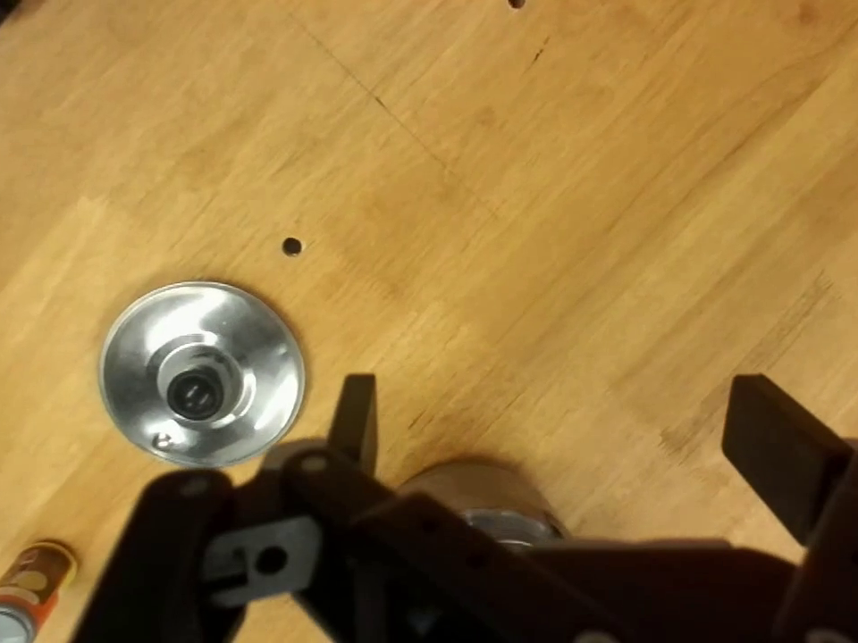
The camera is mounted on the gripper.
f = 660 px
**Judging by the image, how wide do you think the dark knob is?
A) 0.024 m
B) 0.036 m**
A) 0.024 m

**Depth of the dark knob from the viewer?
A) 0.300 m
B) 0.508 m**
A) 0.300 m

